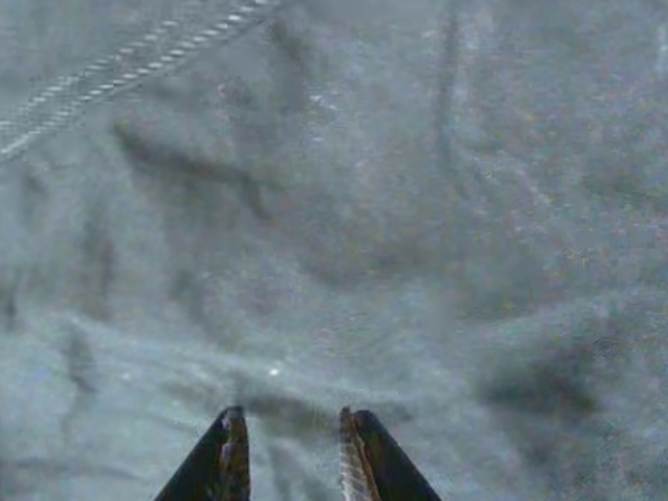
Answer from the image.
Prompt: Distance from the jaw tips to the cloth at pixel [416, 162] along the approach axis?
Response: Still 0.045 m.

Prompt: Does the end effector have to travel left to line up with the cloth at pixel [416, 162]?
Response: no

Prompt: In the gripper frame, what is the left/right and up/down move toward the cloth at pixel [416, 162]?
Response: It's 0.023 m to the right and 0.032 m up in the gripper's frame.

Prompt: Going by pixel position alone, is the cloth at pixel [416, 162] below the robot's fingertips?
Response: No.

